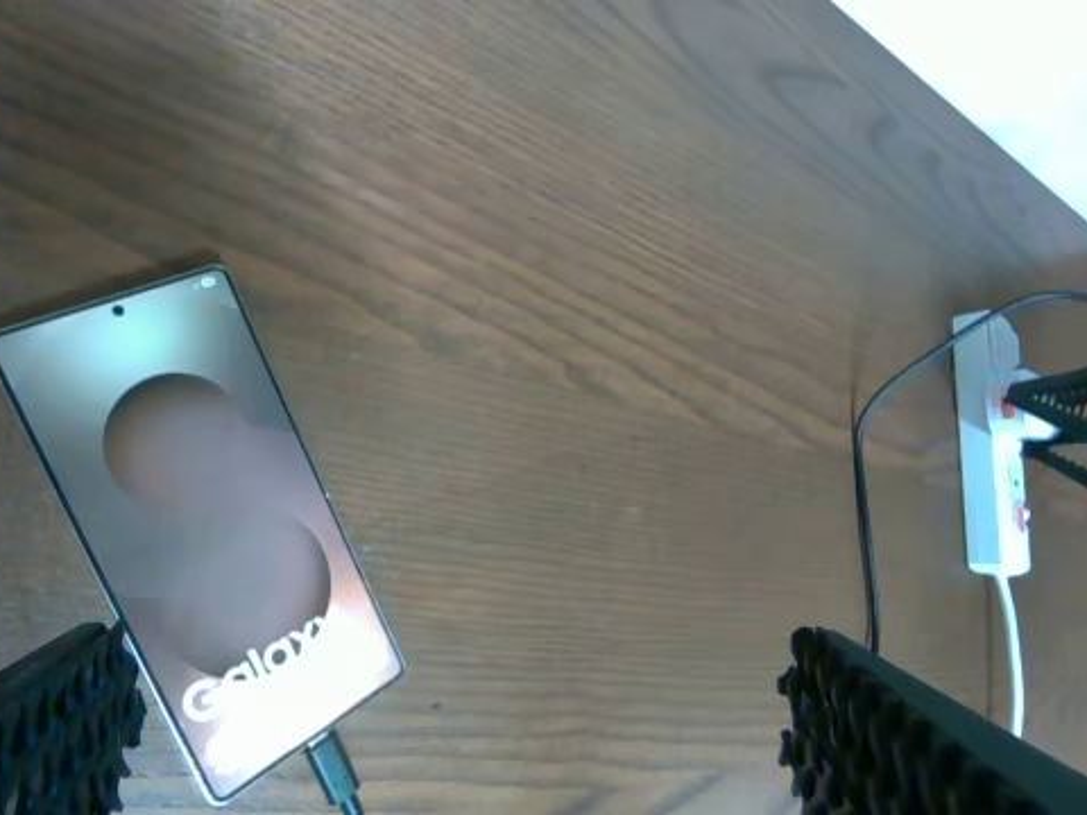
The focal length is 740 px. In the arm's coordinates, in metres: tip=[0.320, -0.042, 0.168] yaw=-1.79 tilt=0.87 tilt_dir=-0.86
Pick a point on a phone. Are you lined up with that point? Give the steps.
Phone: at (139, 383)
Going straight down, the gripper lands at: (162, 599)
Error right in the image: about -0.014 m
Error up in the image: about 0.068 m
Image right, in the arm's axes = (cos(yaw), sin(yaw)) = (cos(-1.79), sin(-1.79)) = (-0.217, -0.976)
Image up, in the arm's axes = (-sin(yaw), cos(yaw)) = (0.976, -0.217)
Move = error right * image right + error up * image up = -0.014 * (-0.217, -0.976) + 0.068 * (0.976, -0.217) = (0.069, -0.001) m
Target = tip + move = (0.320, -0.042) + (0.069, -0.001) = (0.389, -0.043) m
Distance to move = sqrt(0.069^2 + (-0.001)^2) = 0.069 m
Lined up (within 0.02 m)? 0.069 >= 0.02, so no
